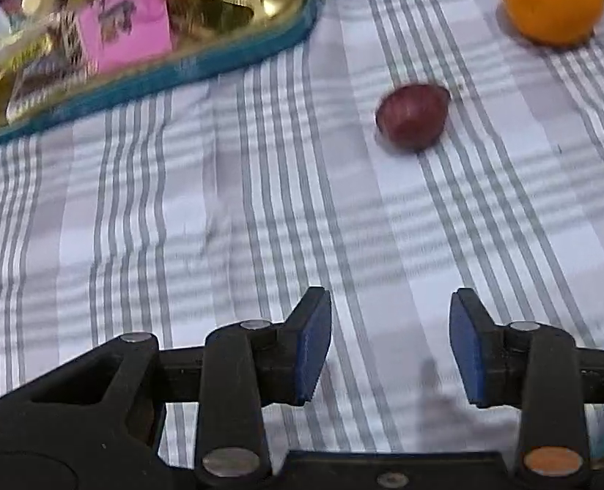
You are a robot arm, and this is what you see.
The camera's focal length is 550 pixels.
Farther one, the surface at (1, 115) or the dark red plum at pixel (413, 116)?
The surface at (1, 115).

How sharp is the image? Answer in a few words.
Slightly blurry and soft.

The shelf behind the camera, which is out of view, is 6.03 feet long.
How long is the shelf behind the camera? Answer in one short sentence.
The shelf is 6.03 feet long.

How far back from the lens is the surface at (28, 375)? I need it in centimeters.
About 27.9 cm.

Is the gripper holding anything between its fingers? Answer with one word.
No

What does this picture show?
A black gripper with blue pads is open over a checked cloth that has a dark red round object, part of an orange object and a blue-rimmed gold tray of packaged items on it.

